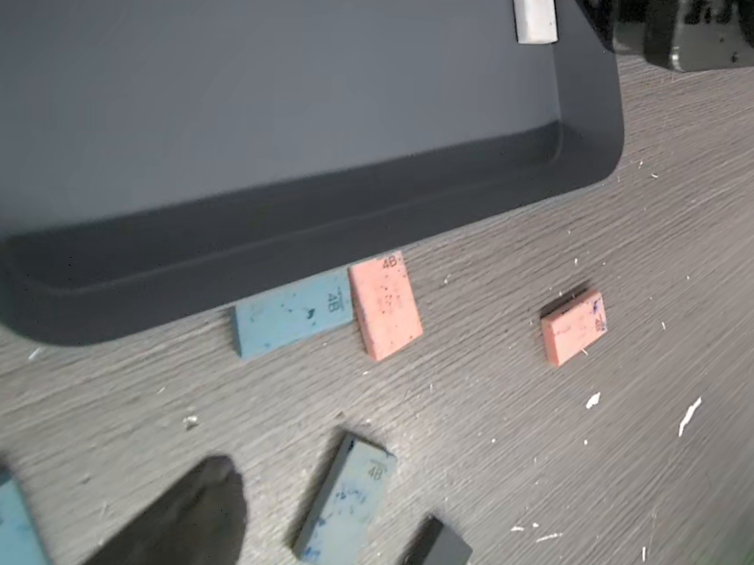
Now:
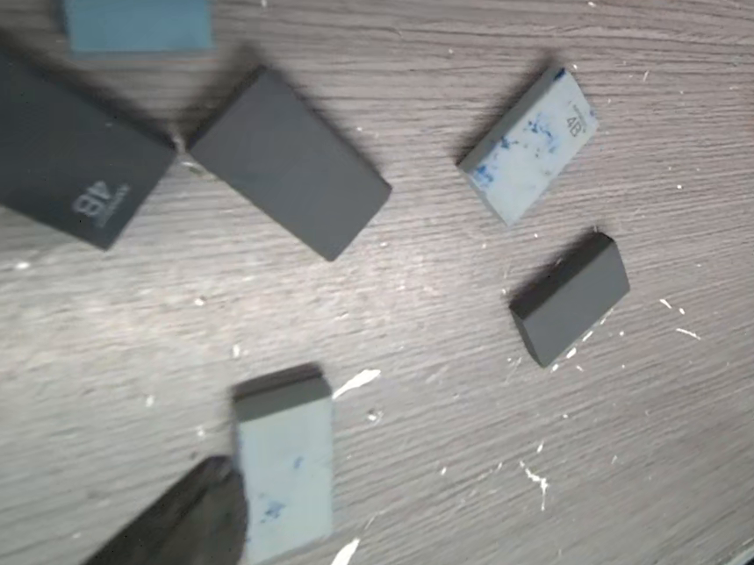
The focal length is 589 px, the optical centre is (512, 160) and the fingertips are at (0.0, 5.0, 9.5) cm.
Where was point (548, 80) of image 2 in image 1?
[344, 453]
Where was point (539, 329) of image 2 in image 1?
out of view
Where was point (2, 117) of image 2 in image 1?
out of view
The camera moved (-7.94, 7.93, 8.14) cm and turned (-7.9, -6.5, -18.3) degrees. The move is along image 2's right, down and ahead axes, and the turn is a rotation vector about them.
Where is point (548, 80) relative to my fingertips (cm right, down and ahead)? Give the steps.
Same point in image 1: (344, 453)
Lens distortion: small, but non-square pixels can throw off triangulation
Depth by eye ≈ 18.2 cm
Right of the camera ≈ 1.1 cm
Down from the camera ≈ -2.3 cm
Offset = (right, down, depth) - fingertips = (1.1, -2.3, 18.2) - (0.0, 5.0, 9.5) = (1.1, -7.3, 8.7) cm
If I closed now, would that point be between the fingertips? no
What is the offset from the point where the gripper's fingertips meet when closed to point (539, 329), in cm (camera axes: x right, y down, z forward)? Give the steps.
Same point in image 1: out of view, so can't triangulate
Depth by eye ≈ 20.5 cm
Right of the camera ≈ 0.9 cm
Down from the camera ≈ 5.5 cm
Offset = (right, down, depth) - fingertips = (0.9, 5.5, 20.5) - (0.0, 5.0, 9.5) = (0.9, 0.5, 11.0) cm
If I closed now, would that point be between the fingertips? no
